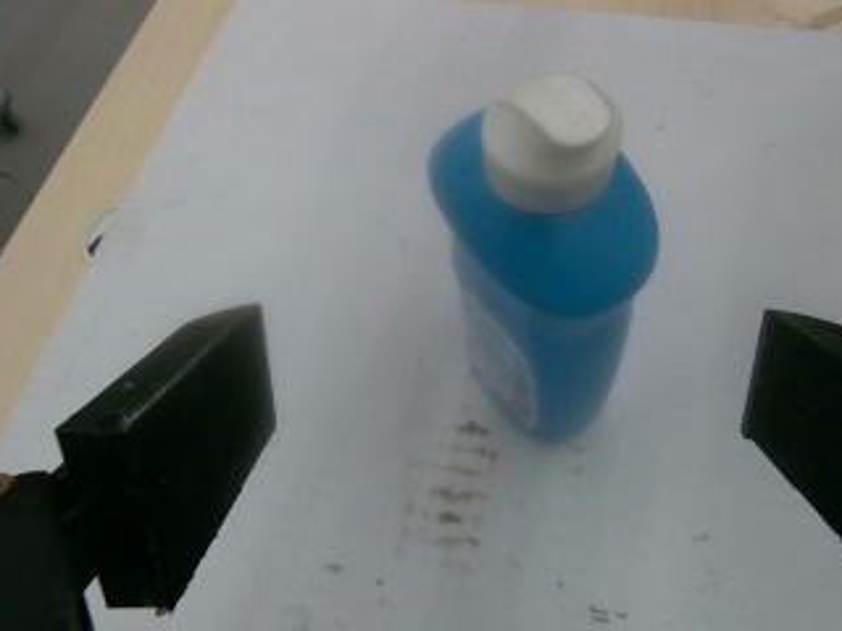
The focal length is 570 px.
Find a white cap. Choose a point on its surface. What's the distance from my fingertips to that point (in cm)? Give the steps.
Where the fingertips would meet: at (499, 354), depth ~ 11.4 cm
White cap: at (553, 127), depth ~ 12.2 cm
Ahead = object depth - fingertip depth = 12.2 - 11.4 = 0.8 cm
Right of the fingertips ~ 1.2 cm
Down from the fingertips ~ -4.8 cm
Total distance = sqrt(ahead**2 + right**2 + down**2) = sqrt(0.8**2 + 1.2**2 + (-4.8)**2) = 5.0 cm
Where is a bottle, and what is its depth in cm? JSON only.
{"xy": [538, 187], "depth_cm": 13.0}
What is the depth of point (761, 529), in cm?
26.4
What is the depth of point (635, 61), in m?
0.38
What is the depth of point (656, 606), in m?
0.26
